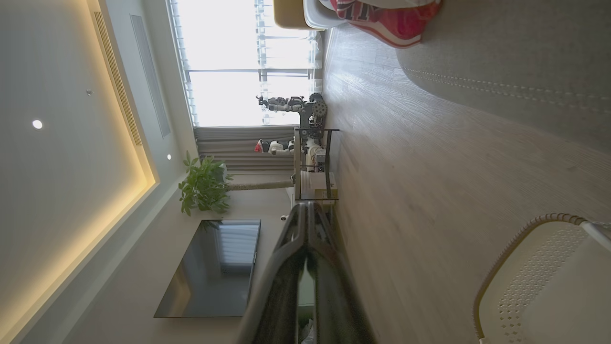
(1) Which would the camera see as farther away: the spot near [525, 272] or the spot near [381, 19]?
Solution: spot near [525, 272]
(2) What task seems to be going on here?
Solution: No clear task can be seen, as the gripper is just facing a living room and isn't visibly handling anything.
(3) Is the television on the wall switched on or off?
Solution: It looks off
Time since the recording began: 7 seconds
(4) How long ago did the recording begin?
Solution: The recording began 7 seconds ago.
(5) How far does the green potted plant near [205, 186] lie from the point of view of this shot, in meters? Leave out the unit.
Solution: 3.77
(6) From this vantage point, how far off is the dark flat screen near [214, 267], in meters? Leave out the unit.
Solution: 2.70
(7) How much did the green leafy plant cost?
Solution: The photo can't show what the plant cost, so I can't tell.
